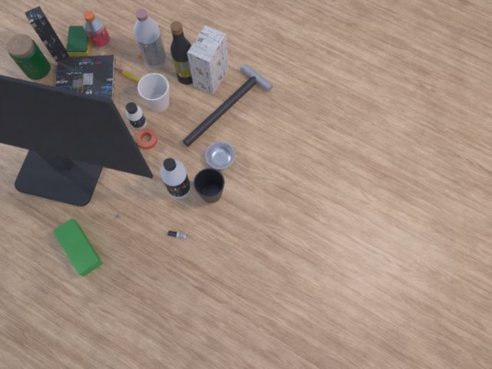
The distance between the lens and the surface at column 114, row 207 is 4.1 ft.
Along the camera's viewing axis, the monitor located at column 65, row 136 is 3.2 ft out.
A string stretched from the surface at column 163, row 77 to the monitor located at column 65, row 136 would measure 1.3 ft.
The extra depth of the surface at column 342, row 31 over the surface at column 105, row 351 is 1.0 ft.
